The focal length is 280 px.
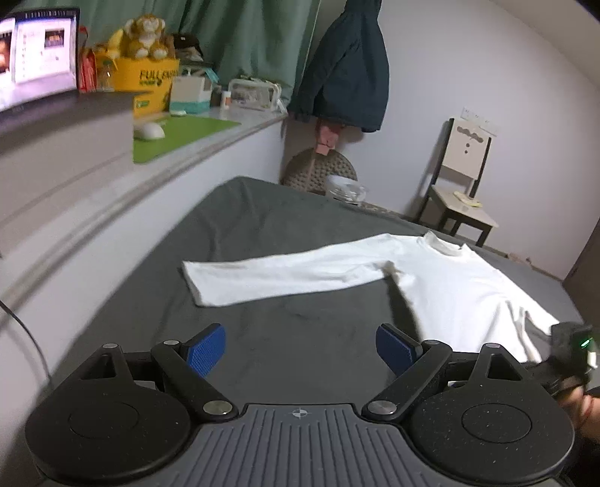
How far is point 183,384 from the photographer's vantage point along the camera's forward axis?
0.231ft

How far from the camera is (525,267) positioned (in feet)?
2.687

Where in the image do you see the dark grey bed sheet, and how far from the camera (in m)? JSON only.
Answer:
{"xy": [263, 225], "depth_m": 0.601}

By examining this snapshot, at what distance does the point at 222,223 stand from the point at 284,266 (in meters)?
0.183

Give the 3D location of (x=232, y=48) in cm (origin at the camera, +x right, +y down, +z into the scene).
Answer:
(-32.1, -104.5, 105.6)

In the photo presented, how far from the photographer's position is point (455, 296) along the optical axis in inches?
21.52

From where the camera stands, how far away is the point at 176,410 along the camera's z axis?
0.183 ft

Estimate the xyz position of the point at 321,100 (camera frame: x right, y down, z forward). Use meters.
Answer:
(0.125, -0.828, 1.271)

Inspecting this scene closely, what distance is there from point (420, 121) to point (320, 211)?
1.418m

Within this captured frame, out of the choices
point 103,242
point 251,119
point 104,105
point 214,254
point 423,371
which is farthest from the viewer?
point 251,119

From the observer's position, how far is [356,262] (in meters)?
0.551

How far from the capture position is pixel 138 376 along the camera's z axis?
3.34 inches

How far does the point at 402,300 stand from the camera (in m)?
0.498

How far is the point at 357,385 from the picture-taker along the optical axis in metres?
0.333

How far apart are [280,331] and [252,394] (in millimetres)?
106

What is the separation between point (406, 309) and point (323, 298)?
0.518 feet

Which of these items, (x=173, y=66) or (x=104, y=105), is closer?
(x=104, y=105)

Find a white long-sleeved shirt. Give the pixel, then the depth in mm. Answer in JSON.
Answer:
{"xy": [446, 285], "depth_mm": 576}

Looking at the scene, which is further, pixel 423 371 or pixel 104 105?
pixel 104 105
